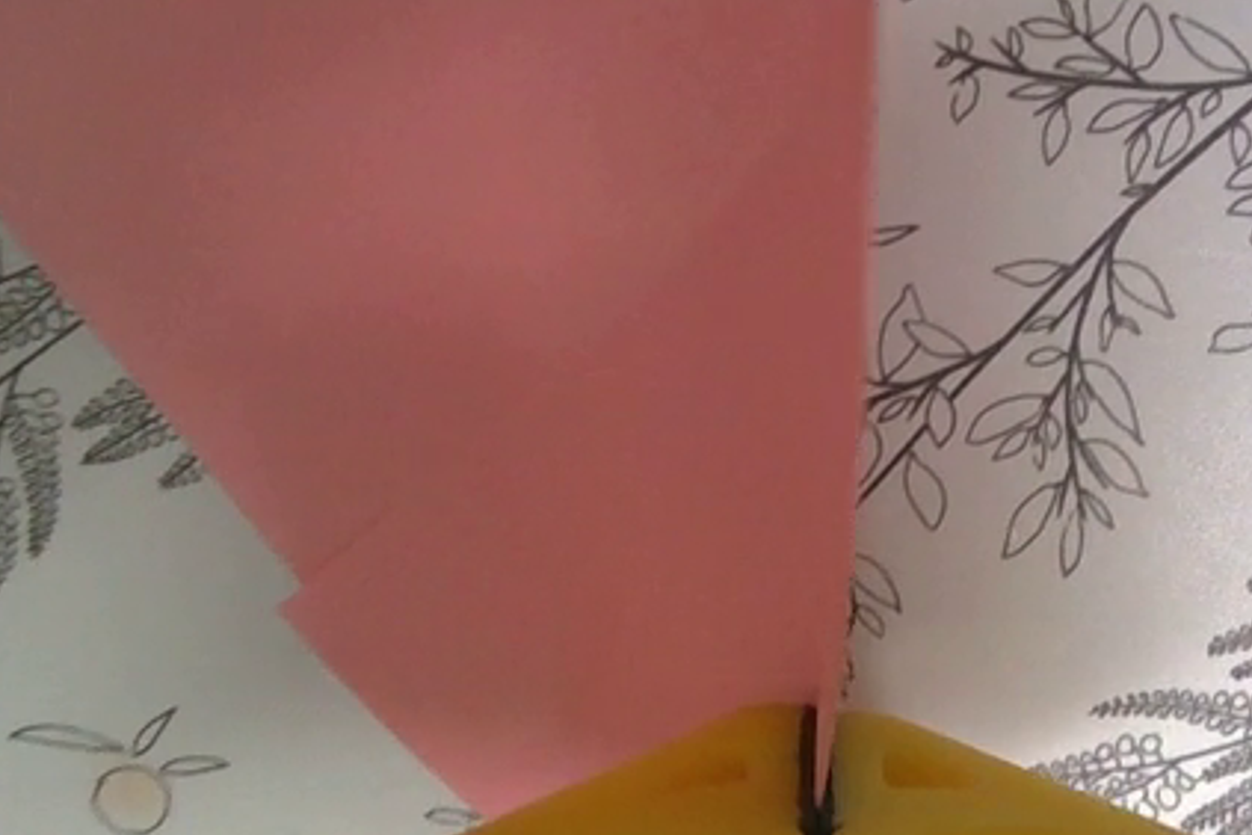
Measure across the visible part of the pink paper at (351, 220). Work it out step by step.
Real size ~ 7.9 cm
Edges: (7, 220), (862, 220)
Size in pixels = 862 - 7 = 855 px
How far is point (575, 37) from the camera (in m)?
0.097
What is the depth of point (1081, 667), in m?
0.109
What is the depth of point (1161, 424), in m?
0.103
